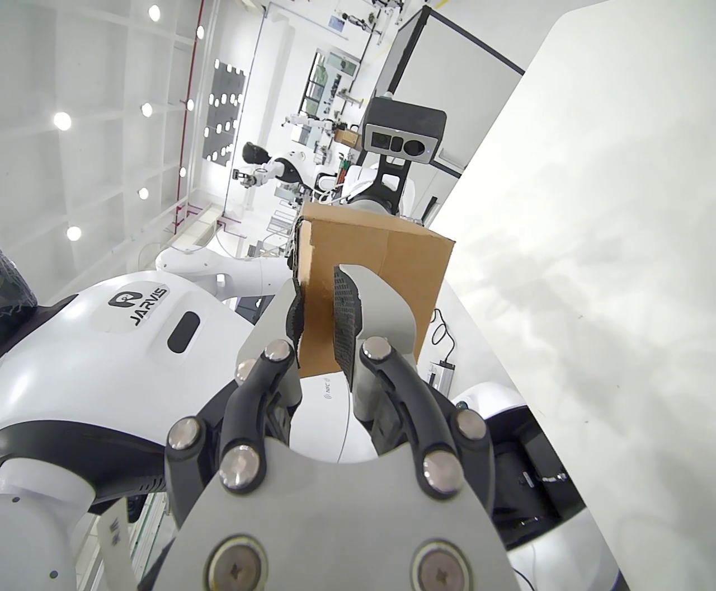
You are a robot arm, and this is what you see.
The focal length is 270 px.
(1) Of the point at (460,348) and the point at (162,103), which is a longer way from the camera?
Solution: point at (162,103)
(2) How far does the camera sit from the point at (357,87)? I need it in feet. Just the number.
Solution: 18.6
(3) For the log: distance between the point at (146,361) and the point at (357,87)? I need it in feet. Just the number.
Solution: 22.8
